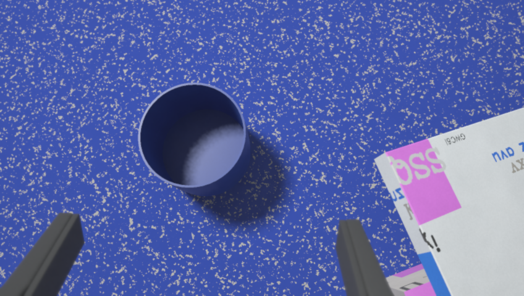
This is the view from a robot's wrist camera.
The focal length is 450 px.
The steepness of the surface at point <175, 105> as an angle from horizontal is 89 degrees.
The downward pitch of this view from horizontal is 77 degrees.
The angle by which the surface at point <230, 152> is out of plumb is 90 degrees.
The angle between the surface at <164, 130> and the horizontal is 88 degrees.
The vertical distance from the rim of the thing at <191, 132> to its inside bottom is 41mm.
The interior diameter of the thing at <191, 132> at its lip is 56mm.
